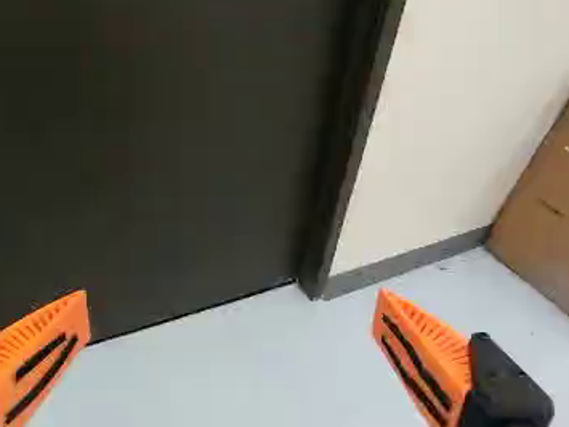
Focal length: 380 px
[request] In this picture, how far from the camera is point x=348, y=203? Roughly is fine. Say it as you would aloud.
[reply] one thousand four millimetres
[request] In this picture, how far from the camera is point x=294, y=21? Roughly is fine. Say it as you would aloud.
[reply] seven hundred twenty-seven millimetres
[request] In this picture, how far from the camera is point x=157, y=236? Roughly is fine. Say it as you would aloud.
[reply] eight hundred ninety-five millimetres
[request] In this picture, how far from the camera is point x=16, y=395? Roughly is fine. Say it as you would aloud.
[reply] one hundred eighteen millimetres
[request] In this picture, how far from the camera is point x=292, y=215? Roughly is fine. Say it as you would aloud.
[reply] one thousand seventy-two millimetres
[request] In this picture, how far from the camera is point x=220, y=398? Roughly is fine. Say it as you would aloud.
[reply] nine hundred thirty-two millimetres
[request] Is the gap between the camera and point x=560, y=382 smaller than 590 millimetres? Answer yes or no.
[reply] no
